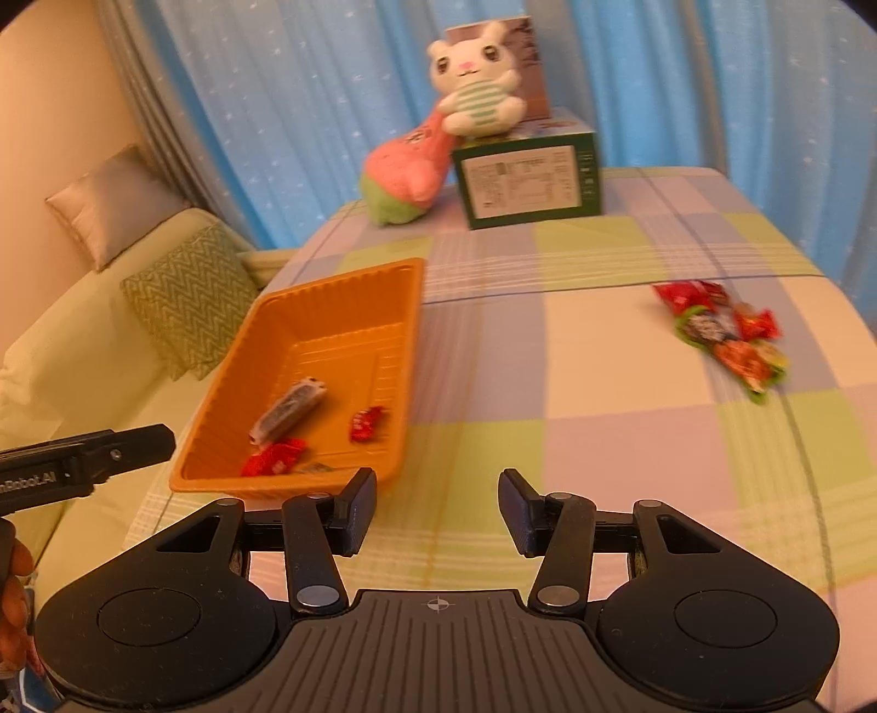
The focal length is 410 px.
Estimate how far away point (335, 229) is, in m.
0.735
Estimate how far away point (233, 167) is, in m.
1.182
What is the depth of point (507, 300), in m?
0.445
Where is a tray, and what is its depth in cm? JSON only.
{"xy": [345, 330], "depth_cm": 47.6}
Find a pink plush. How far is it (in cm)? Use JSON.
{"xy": [403, 174], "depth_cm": 58.8}
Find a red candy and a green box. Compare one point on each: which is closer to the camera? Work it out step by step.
Red candy: pixel (363, 422), depth ≈ 34.8 cm
Green box: pixel (537, 171), depth ≈ 50.3 cm
Compare the depths: 34.8 < 50.3
Closer: red candy
